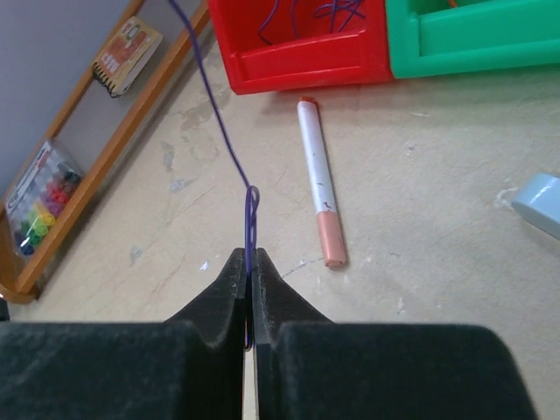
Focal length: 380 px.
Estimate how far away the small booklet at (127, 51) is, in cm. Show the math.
Real size ≈ 8.3 cm
Edge pixels: (103, 85), (147, 25)
Size in pixels = √((147 - 103)² + (85 - 25)²) = 74 px
Depth = focal length × real size / size in pixels = 380 × 8.3 / 74 = 42.6 cm
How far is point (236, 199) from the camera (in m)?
0.28
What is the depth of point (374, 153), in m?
0.23
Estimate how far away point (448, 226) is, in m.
0.19
